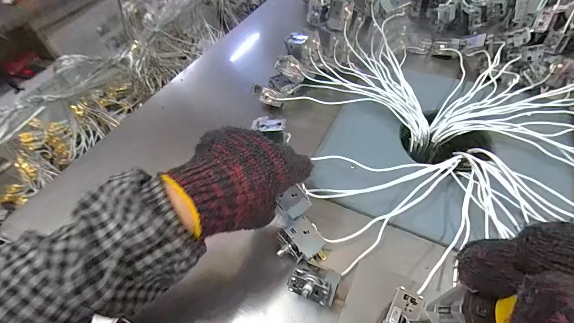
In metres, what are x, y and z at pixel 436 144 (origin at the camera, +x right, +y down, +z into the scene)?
(0.223, -0.026, 0.449)

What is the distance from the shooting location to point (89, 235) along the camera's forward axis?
0.697 feet

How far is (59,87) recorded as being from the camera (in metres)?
0.67

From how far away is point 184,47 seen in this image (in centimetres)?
107.2

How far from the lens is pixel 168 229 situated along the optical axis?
0.21 meters

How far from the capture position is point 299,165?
0.29m

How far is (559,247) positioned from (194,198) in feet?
0.69

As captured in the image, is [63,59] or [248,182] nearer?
[248,182]

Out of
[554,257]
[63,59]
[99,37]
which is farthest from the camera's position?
[99,37]

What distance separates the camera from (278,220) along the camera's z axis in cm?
31.9

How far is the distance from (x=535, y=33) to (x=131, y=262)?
740mm

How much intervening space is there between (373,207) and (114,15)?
1.12 metres

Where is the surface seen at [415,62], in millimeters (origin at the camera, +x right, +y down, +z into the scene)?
(260, -200, 606)

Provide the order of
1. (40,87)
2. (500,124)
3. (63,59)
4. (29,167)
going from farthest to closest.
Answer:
(40,87) → (29,167) → (63,59) → (500,124)

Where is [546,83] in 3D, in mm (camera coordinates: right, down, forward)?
(411, -124, 476)

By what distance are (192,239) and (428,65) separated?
0.57m

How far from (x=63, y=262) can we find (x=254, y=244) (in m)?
0.27

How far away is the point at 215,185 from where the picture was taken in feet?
0.78

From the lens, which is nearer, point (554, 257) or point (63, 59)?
point (554, 257)

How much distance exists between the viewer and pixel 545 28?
541 millimetres

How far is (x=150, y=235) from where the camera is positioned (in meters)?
0.21

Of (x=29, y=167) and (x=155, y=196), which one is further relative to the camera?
(x=29, y=167)

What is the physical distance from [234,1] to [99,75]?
0.57 metres
